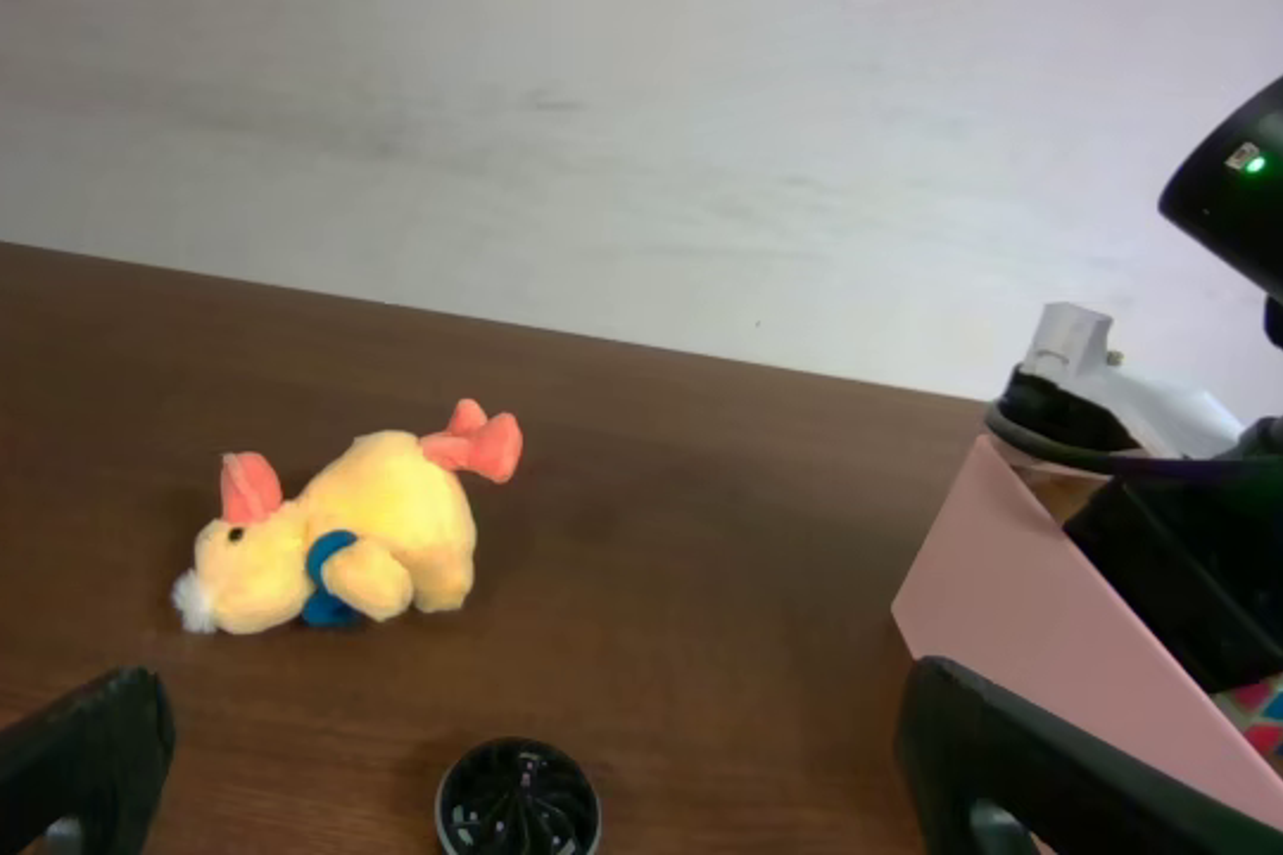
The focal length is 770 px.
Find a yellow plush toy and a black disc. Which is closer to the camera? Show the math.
Yellow plush toy: at (329, 556), depth ~ 30.0 cm
Black disc: at (519, 806), depth ~ 23.7 cm
Comparison: 23.7 < 30.0
Closer: black disc
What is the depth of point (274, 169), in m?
0.573
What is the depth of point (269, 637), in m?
0.311
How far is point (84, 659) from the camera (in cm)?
28.8
